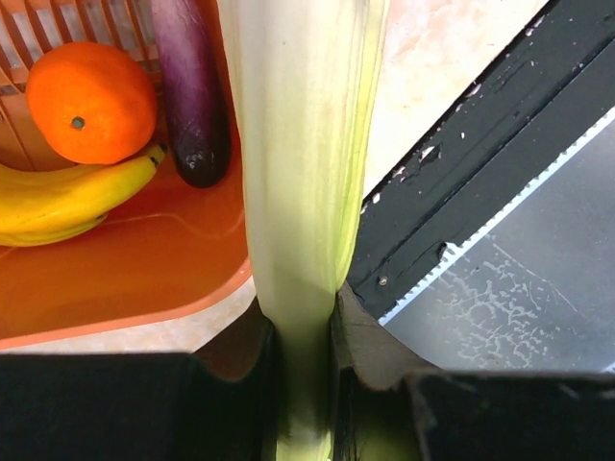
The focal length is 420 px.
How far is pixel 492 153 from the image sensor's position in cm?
38.5

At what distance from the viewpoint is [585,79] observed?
0.355 m

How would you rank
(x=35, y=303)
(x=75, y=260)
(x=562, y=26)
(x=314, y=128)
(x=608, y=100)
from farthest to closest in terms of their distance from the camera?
1. (x=608, y=100)
2. (x=562, y=26)
3. (x=75, y=260)
4. (x=35, y=303)
5. (x=314, y=128)

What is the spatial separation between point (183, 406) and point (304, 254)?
6.1cm

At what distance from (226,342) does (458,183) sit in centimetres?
35.9

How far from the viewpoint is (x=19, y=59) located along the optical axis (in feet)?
0.927

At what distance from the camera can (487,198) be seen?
410 millimetres

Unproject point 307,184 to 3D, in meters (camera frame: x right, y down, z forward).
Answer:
(0.000, -0.009, 0.085)

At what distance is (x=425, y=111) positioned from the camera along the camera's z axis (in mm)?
361

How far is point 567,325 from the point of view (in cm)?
52.4

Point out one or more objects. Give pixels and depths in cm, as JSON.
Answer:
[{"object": "pale green-and-white stalk", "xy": [302, 144], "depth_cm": 8.1}, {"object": "eggplant", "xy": [191, 86], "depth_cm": 26.8}]

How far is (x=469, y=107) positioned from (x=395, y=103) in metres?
0.067

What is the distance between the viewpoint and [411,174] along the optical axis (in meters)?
0.391

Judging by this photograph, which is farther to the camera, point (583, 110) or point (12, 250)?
point (583, 110)

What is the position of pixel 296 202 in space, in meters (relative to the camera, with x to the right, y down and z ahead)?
(-0.002, -0.006, 0.087)

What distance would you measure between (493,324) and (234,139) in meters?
0.392

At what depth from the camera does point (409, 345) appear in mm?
515

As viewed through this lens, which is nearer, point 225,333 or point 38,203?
point 225,333
